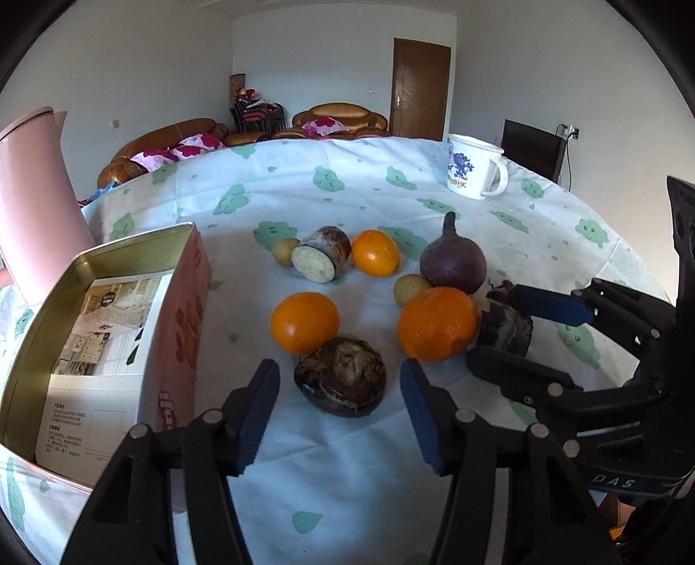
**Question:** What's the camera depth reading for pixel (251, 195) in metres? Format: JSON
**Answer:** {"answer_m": 0.330}

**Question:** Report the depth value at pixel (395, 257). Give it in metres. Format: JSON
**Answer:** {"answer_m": 0.197}

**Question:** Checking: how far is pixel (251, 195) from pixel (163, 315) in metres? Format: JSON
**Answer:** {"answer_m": 0.264}

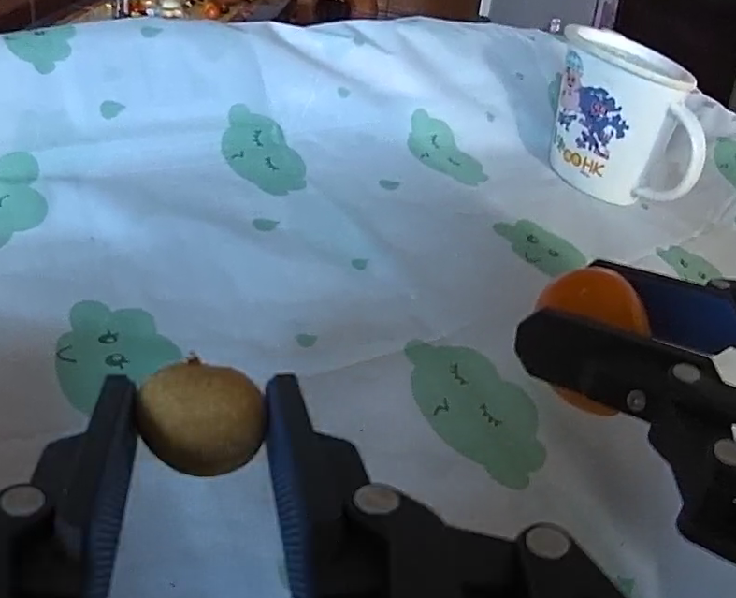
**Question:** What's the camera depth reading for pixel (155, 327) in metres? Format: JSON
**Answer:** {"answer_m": 0.203}

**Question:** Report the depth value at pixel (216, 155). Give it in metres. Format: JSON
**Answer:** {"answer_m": 0.301}

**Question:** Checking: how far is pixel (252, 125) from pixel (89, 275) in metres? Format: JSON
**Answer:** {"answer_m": 0.145}

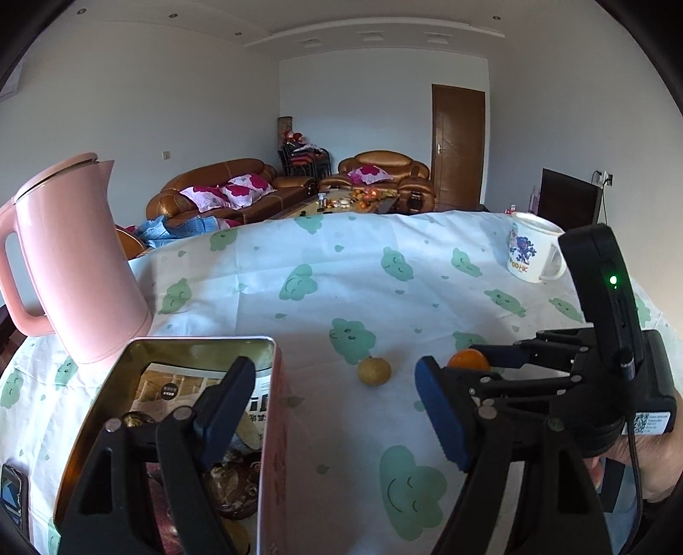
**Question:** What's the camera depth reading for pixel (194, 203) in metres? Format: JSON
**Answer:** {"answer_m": 2.057}

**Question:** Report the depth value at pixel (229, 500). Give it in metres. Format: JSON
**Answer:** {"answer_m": 0.102}

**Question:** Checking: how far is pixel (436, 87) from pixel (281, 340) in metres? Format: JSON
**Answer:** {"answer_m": 4.552}

